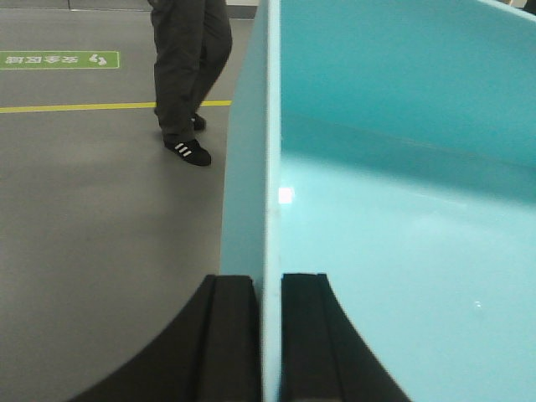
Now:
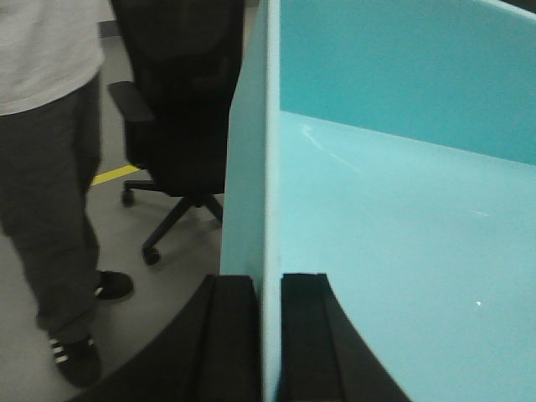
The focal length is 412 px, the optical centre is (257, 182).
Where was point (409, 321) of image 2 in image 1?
[407, 325]
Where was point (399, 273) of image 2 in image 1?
[396, 277]
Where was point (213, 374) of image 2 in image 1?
on the gripper
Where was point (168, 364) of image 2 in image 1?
on the gripper
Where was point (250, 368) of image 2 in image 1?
on the gripper
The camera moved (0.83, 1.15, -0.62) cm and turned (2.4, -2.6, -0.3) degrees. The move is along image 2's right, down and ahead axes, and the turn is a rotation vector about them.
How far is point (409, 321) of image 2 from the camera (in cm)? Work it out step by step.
Same point in image 1: (407, 325)
Lens distortion: small
With the camera's turn undone = (407, 325) rotated by (-2.4, 2.6, 0.3) degrees = (430, 348)
Disparity in y = 348 - 321 = 27 px
Pixels from centre = 348 - 182 = 166 px
Depth = (focal length * move down - pixels from centre * move ahead) / disparity = (412 * 1.15 - 166 * (-0.62)) / 27 = (473.8 - (-102.92)) / 27 = 576.72 / 27 = 21.4 cm
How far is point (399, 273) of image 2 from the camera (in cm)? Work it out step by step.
Same point in image 1: (396, 277)
Lens distortion: small
With the camera's turn undone = (396, 277) rotated by (-2.4, 2.6, 0.3) degrees = (418, 298)
Disparity in y = 298 - 273 = 25 px
Pixels from centre = 298 - 182 = 116 px
Depth = (focal length * move down - pixels from centre * move ahead) / disparity = (412 * 1.15 - 116 * (-0.62)) / 25 = (473.8 - (-71.92)) / 25 = 545.72 / 25 = 21.8 cm
